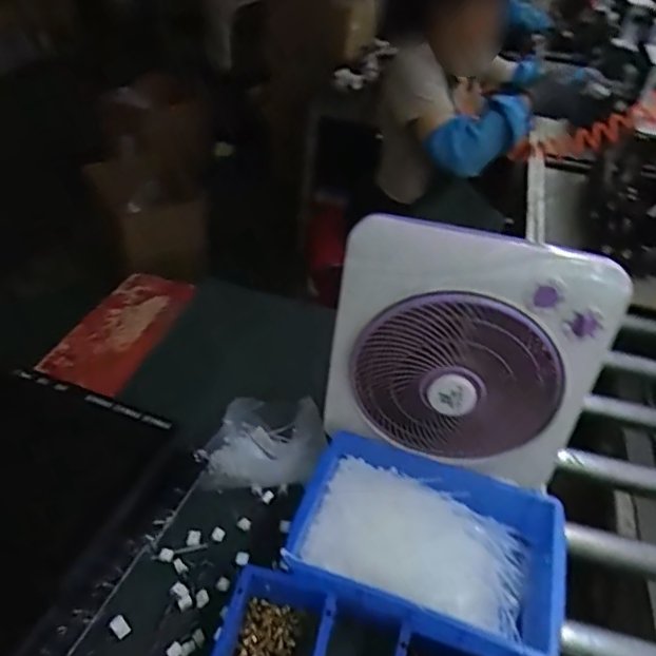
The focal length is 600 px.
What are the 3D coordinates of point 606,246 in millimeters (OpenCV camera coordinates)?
(658, -193, 1410)

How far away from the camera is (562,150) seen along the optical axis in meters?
1.48

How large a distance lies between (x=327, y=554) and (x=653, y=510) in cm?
88.1

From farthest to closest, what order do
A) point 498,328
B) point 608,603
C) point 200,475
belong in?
point 608,603 → point 200,475 → point 498,328

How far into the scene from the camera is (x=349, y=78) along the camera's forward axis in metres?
2.30

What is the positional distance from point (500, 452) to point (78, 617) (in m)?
0.55

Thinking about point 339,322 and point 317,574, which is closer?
point 317,574

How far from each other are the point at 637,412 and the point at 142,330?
2.988 feet

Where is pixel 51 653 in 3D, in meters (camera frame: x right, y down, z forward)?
(-0.271, 0.319, 0.586)

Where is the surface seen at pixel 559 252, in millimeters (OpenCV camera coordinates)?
(268, -87, 693)

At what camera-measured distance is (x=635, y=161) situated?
150.1cm

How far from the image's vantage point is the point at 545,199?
5.777ft

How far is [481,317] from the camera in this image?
27.69 inches

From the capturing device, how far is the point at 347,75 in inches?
90.48

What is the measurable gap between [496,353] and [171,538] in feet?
1.50

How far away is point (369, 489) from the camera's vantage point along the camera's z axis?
0.77m

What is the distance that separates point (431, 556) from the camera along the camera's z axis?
0.70 metres

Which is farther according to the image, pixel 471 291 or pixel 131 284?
pixel 131 284

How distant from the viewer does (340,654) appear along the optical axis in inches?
26.33

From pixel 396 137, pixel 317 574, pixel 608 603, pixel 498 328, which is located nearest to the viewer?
pixel 317 574

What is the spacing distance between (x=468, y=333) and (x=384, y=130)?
1.03m

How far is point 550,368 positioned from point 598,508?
591mm

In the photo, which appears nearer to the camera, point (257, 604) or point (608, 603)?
point (257, 604)
